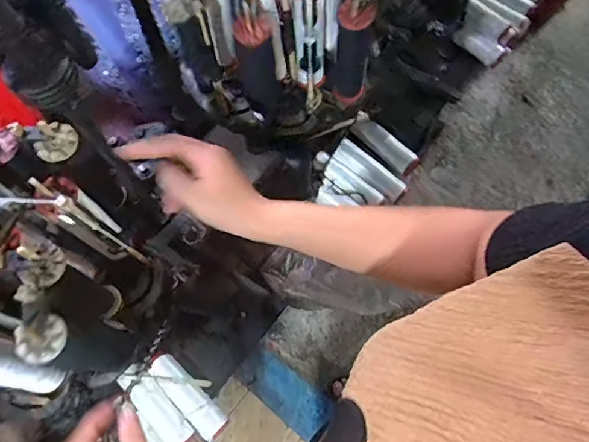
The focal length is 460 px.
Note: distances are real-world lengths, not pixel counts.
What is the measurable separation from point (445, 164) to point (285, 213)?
3.840 feet

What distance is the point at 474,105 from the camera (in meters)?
1.517

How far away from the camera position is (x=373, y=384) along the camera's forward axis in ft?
1.000

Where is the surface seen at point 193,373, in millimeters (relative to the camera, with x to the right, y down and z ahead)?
(-158, 239, 729)

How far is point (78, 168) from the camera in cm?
54.5

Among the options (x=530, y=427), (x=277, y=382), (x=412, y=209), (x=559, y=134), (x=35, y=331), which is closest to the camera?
(x=530, y=427)

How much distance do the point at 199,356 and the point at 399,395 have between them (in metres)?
0.510

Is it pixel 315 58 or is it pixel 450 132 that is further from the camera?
pixel 450 132

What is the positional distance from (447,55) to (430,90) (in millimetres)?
123

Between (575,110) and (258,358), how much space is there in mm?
1278

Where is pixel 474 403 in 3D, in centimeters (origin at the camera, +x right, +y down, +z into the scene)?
(9.6, 9.7, 24.6)

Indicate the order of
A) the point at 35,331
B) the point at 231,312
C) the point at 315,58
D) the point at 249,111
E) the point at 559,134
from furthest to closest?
the point at 559,134 → the point at 231,312 → the point at 249,111 → the point at 315,58 → the point at 35,331

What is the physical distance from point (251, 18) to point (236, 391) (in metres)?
1.072

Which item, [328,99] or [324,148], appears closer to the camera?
[328,99]

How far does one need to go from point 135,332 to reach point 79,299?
119mm

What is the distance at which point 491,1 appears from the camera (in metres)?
0.879

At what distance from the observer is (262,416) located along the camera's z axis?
129.9cm

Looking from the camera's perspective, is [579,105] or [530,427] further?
[579,105]

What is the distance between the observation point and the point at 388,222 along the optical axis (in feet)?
1.433

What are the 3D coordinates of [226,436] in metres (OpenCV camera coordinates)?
(-0.186, 0.595, 1.284)

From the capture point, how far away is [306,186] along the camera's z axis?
2.450 feet

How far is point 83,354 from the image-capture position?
45.9 centimetres

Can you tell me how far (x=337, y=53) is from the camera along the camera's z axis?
0.634 meters
